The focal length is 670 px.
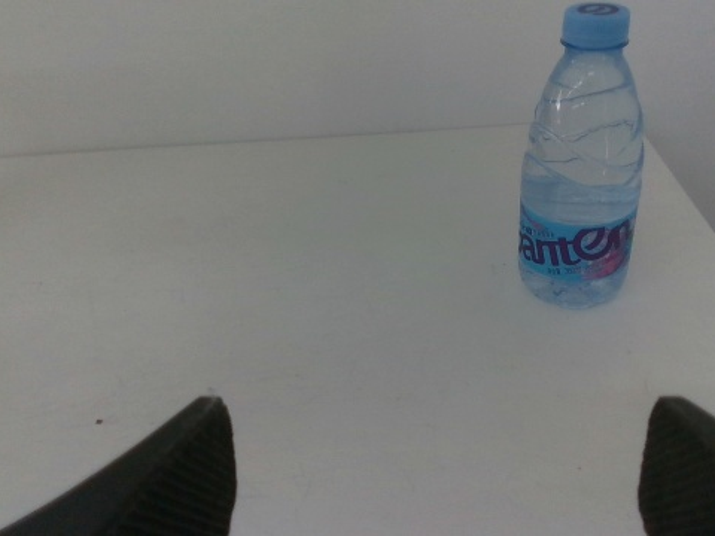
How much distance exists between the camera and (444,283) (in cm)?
43.2

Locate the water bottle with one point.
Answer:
(580, 164)

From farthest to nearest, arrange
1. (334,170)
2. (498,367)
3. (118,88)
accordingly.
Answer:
1. (118,88)
2. (334,170)
3. (498,367)

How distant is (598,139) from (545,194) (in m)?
0.041

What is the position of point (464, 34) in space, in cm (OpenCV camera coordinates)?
(9.3, -20.4, 58.7)

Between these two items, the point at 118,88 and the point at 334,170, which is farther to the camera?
the point at 118,88

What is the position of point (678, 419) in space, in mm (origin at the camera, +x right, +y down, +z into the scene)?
(50, 23, 102)

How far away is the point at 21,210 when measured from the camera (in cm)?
56.2

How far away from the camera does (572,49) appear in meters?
0.339

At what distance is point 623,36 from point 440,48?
0.284 metres

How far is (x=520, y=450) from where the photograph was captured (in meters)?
0.316

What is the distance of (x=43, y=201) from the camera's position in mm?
574

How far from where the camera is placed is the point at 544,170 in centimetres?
36.6

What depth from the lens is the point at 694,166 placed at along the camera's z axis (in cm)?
65.2

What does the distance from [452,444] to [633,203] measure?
17.0cm

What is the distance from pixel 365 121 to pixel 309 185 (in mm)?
112

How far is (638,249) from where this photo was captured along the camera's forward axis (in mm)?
448

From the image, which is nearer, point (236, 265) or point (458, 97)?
point (236, 265)
